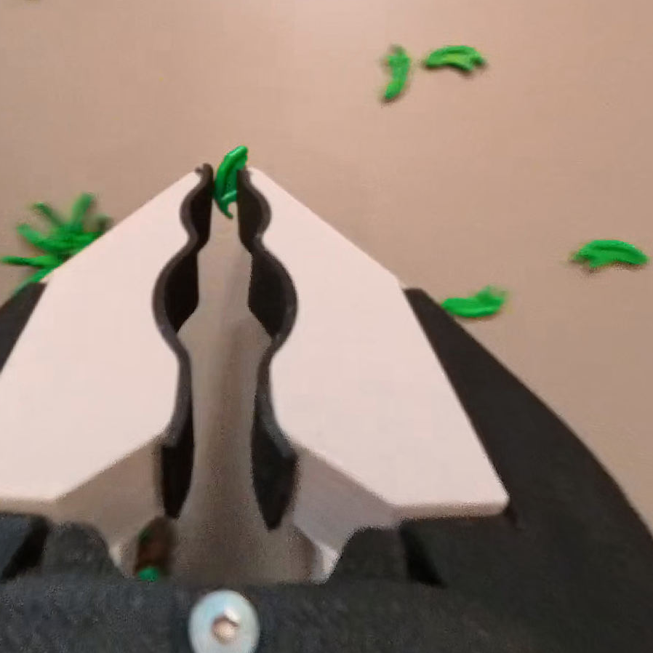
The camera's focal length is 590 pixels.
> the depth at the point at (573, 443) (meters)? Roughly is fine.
Relative to the camera, the point at (573, 443) sits at a depth of 0.08 m.
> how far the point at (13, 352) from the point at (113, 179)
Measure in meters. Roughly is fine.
A string stretched from the point at (13, 352) to the point at (113, 179) would measure 0.13 m.
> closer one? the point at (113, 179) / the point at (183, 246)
Looking at the point at (113, 179) and the point at (183, 246), what sits nearer the lens is the point at (183, 246).
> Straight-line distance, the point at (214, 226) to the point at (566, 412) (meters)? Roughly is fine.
The real-world distance between the point at (214, 226) and the point at (566, 412) is approximately 0.12 m.
